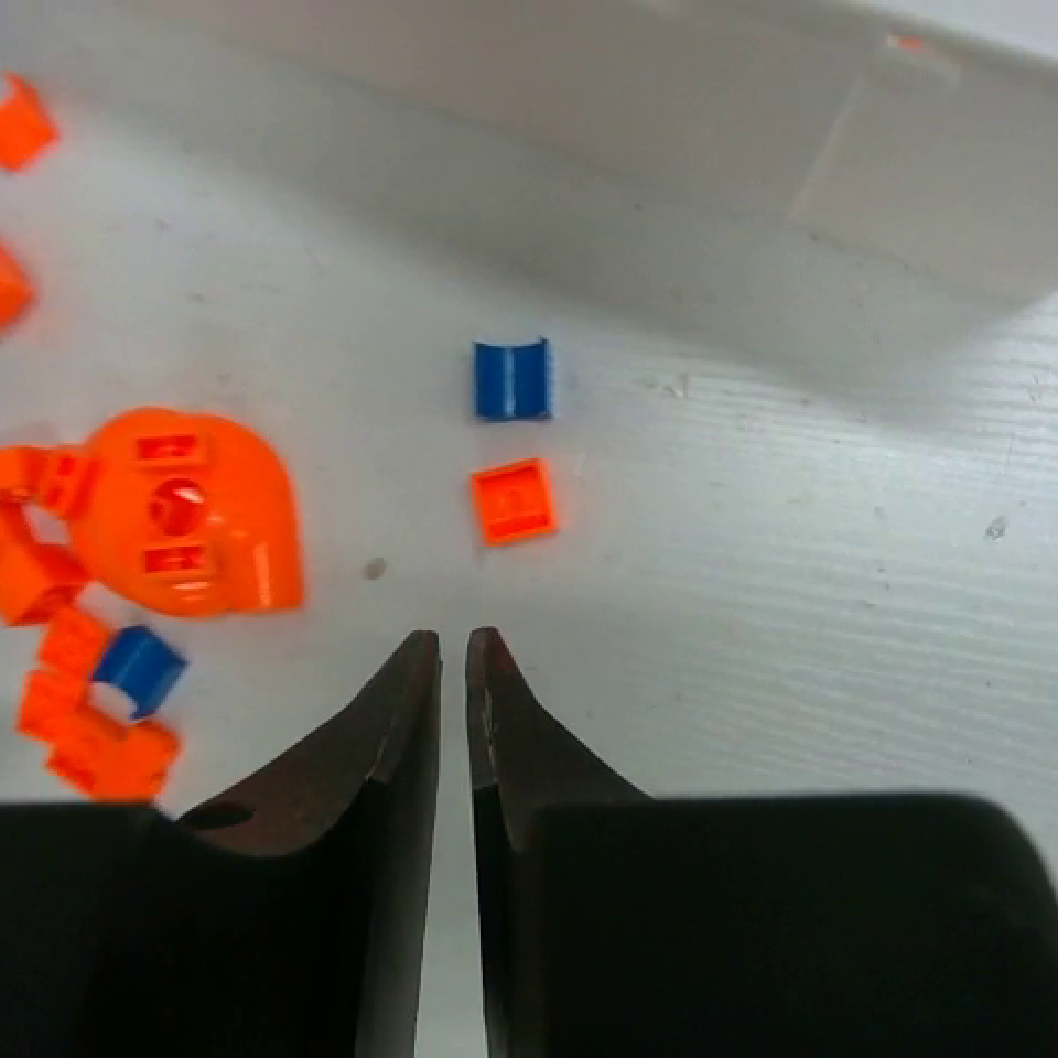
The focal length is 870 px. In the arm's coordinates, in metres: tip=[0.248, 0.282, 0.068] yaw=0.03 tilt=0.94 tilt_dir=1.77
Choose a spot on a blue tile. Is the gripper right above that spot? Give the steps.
Blue tile: at (514, 375)
Where the gripper would land: (508, 631)
Offset right in the picture ≈ 0.004 m
Offset up in the picture ≈ 0.055 m
Picture right, in the arm's axes = (cos(yaw), sin(yaw)) = (cos(0.03), sin(0.03)) = (1.000, 0.030)
Picture up, in the arm's axes = (-sin(yaw), cos(yaw)) = (-0.030, 1.000)
Move = offset right × picture right + offset up × picture up = 0.004 × (1.000, 0.030) + 0.055 × (-0.030, 1.000) = (0.002, 0.055) m
Target = tip + move = (0.248, 0.282) + (0.002, 0.055) = (0.250, 0.337) m
Distance to move = √(0.002² + 0.055²) = 0.055 m
Lined up (within 0.02 m)? 0.055 ≥ 0.02, so no
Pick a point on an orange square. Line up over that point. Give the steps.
Orange square: at (514, 499)
Where the gripper would land: (508, 631)
Offset right in the picture ≈ 0.003 m
Offset up in the picture ≈ 0.029 m
Picture right, in the arm's axes = (cos(yaw), sin(yaw)) = (cos(0.03), sin(0.03)) = (1.000, 0.030)
Picture up, in the arm's axes = (-sin(yaw), cos(yaw)) = (-0.030, 1.000)
Move = offset right × picture right + offset up × picture up = 0.003 × (1.000, 0.030) + 0.029 × (-0.030, 1.000) = (0.002, 0.029) m
Target = tip + move = (0.248, 0.282) + (0.002, 0.029) = (0.250, 0.311) m
Distance to move = √(0.002² + 0.029²) = 0.029 m
Lined up already (within 0.02 m)? 0.029 ≥ 0.02, so no
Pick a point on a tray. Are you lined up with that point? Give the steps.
Tray: at (1010, 199)
Where the gripper would land: (508, 631)
Offset right in the picture ≈ 0.085 m
Offset up in the picture ≈ 0.063 m
Picture right, in the arm's axes = (cos(yaw), sin(yaw)) = (cos(0.03), sin(0.03)) = (1.000, 0.030)
Picture up, in the arm's axes = (-sin(yaw), cos(yaw)) = (-0.030, 1.000)
Move = offset right × picture right + offset up × picture up = 0.085 × (1.000, 0.030) + 0.063 × (-0.030, 1.000) = (0.083, 0.066) m
Target = tip + move = (0.248, 0.282) + (0.083, 0.066) = (0.331, 0.348) m
Distance to move = √(0.083² + 0.066²) = 0.106 m
Lined up (within 0.02 m)? 0.106 ≥ 0.02, so no
